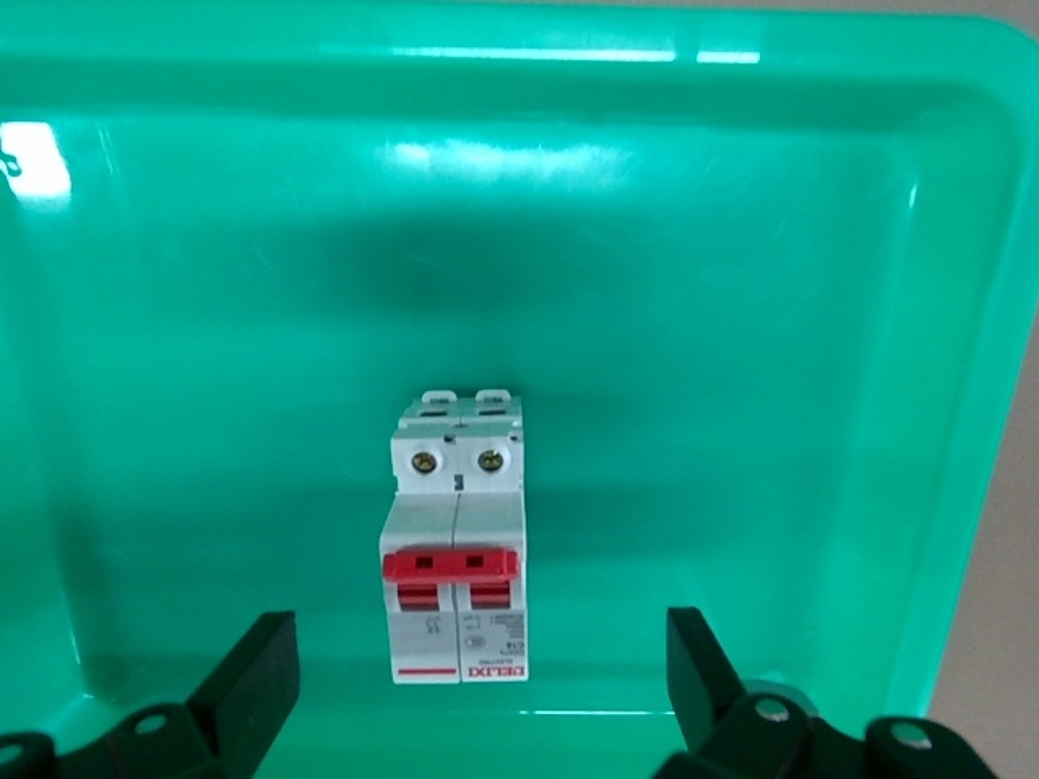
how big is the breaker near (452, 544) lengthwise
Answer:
3.4 inches
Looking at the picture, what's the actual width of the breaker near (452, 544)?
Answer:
1.4 inches
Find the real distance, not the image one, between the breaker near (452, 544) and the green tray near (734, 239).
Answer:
4.9 inches
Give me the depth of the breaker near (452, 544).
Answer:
5.9 inches
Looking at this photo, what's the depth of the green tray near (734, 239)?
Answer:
7.6 inches
